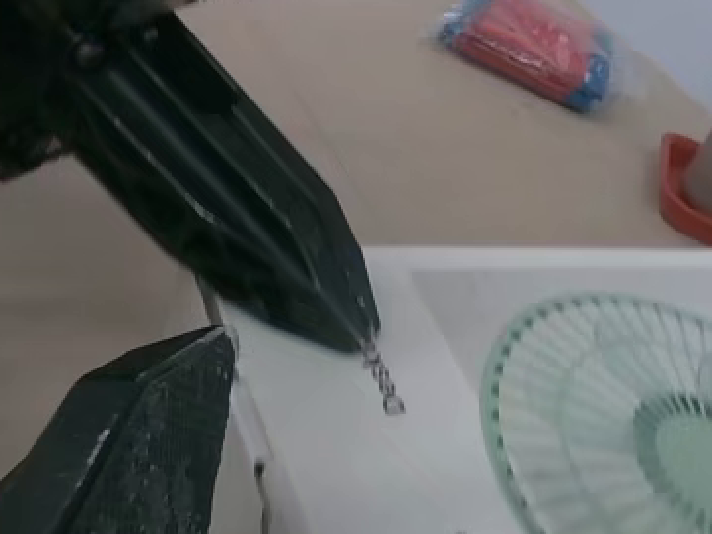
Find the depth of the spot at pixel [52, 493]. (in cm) 6 cm
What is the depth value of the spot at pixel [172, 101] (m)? 0.14 m
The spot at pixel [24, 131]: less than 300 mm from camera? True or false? True
